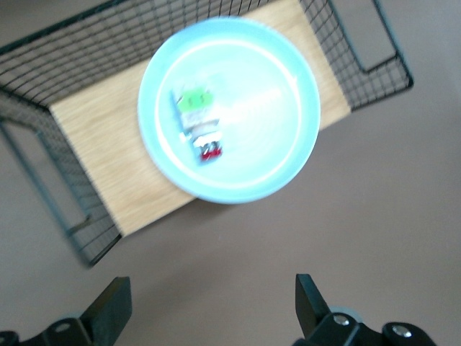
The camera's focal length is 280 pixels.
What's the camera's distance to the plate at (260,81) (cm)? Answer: ~30.6 cm
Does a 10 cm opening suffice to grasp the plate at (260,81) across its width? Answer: no
